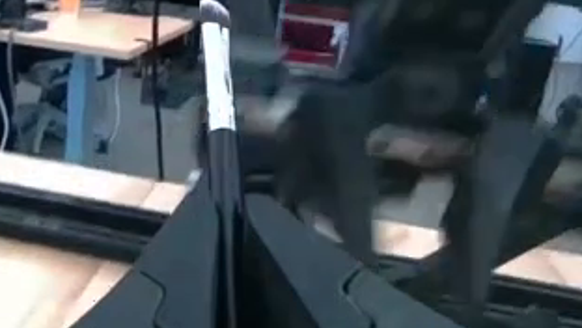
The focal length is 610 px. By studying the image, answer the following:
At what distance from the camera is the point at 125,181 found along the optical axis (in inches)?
25.63

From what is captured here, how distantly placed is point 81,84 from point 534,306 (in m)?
1.721

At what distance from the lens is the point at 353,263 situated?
0.082m

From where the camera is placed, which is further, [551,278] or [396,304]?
[551,278]

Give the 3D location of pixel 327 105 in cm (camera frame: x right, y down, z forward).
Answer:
(1.3, -2.3, 23.6)

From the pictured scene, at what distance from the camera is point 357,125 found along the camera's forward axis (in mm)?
238

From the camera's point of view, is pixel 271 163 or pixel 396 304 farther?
pixel 271 163

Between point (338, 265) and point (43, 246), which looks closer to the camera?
point (338, 265)

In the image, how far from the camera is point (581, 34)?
4.073 meters

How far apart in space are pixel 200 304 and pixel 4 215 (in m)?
0.518

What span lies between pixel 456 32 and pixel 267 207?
17.7 centimetres

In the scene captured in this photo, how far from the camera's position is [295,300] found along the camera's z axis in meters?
0.074

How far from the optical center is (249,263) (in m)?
0.094

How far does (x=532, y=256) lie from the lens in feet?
2.181

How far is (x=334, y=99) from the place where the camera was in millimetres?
237

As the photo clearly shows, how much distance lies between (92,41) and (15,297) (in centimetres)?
134.5

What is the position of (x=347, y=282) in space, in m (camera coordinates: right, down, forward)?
(0.006, 0.014, 0.076)

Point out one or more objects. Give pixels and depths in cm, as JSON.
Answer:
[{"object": "slim makeup brush", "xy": [219, 135], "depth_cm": 11.2}]
